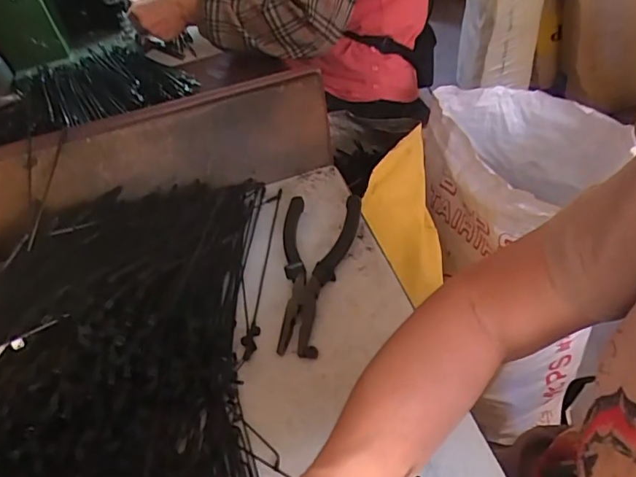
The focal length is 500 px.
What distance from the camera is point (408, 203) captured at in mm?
675

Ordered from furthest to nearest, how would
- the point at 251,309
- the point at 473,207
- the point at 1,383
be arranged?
the point at 473,207 → the point at 251,309 → the point at 1,383

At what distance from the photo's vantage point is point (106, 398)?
36.3 centimetres

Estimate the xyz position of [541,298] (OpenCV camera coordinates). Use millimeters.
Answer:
(130, 35, 286)

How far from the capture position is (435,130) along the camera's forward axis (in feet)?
2.838

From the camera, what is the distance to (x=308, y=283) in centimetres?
44.4

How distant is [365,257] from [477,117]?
586mm

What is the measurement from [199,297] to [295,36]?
1.579 feet

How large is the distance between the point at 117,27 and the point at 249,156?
1.841 ft

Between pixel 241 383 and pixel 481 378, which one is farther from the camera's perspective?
pixel 241 383

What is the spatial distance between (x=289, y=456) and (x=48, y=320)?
8.07 inches

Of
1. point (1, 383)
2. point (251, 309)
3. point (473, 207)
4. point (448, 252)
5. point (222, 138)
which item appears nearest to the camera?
point (1, 383)

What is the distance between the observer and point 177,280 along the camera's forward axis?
0.433m

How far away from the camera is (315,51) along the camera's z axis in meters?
0.806

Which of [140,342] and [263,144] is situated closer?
[140,342]

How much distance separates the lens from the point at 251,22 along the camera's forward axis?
752 mm

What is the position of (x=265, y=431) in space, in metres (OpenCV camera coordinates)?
(-0.038, 0.140, 0.364)

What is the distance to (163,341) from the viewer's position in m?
0.399

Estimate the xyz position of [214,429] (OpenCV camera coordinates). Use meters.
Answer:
(-0.075, 0.139, 0.369)

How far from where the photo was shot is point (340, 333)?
1.369ft

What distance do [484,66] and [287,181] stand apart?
1517mm

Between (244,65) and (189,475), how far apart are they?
65.3 cm

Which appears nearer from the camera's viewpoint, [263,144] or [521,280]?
[521,280]
